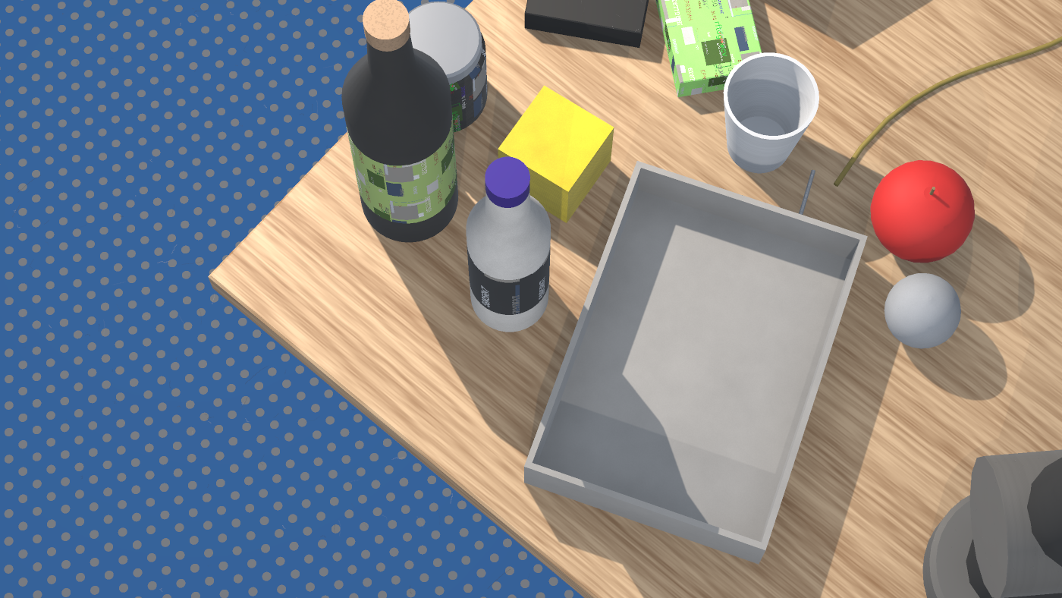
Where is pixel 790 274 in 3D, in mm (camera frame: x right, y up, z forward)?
(199, 19, 1597)

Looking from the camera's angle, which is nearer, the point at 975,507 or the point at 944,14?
the point at 975,507

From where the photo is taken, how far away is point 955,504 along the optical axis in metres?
1.539

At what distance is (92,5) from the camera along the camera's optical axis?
102.52 inches

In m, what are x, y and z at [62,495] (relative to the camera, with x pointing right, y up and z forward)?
(-0.540, -0.227, 2.392)

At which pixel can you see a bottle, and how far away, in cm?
[508, 250], 143.8 cm

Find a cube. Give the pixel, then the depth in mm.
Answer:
[560,151], 1565 mm

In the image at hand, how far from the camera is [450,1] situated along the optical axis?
260.8cm

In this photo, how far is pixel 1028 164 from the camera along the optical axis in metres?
1.632

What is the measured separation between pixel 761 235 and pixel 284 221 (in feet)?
1.217

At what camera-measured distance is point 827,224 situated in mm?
1565

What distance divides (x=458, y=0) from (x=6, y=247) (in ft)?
2.081

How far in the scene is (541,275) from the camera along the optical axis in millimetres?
1501

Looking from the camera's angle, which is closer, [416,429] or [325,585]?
[416,429]

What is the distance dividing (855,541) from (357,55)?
124.4 centimetres

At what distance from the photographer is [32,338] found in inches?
96.70

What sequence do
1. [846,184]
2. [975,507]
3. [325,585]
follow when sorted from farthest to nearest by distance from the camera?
[325,585]
[846,184]
[975,507]

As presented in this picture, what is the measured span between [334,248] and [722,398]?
320mm

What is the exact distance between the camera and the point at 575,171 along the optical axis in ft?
5.116
